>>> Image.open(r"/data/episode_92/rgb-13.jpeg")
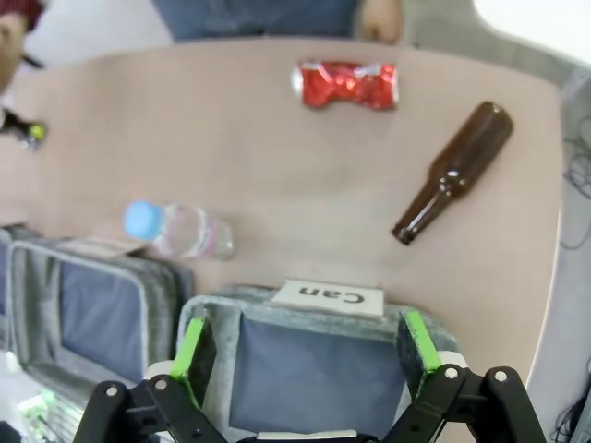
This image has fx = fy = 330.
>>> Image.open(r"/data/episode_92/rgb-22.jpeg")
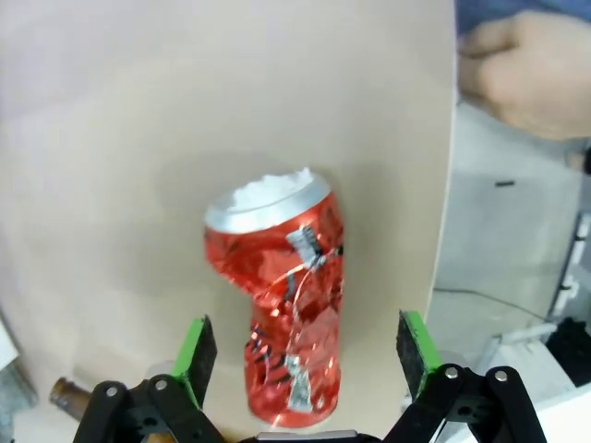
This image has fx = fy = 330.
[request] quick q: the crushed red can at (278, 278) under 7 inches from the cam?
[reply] yes
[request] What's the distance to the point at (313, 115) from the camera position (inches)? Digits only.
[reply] 5.8
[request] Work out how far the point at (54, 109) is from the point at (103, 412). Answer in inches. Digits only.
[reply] 6.2
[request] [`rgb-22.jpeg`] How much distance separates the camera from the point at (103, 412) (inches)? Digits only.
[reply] 2.9
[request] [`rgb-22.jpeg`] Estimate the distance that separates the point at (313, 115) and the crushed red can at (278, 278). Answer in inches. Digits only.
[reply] 2.9
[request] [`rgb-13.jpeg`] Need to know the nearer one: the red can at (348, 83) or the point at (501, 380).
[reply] point at (501, 380)
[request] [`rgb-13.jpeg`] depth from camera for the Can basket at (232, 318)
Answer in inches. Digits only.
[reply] 15.4
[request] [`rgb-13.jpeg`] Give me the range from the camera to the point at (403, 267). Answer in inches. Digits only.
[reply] 14.6
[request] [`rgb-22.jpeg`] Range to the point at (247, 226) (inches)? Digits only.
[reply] 4.6
